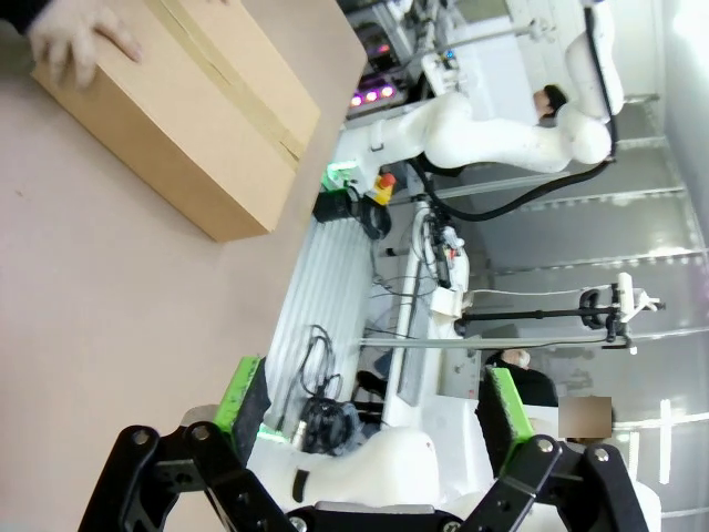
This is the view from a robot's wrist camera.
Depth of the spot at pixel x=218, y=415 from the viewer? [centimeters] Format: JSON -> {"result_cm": 11.2}
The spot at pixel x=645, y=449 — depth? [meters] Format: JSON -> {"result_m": 2.085}
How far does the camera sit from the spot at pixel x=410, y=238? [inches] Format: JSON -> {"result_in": 52.8}
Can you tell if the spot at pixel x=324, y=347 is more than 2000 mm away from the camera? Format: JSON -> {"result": false}
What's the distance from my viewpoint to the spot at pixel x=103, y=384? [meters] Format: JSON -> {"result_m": 0.379}
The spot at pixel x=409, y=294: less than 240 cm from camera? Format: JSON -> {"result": true}
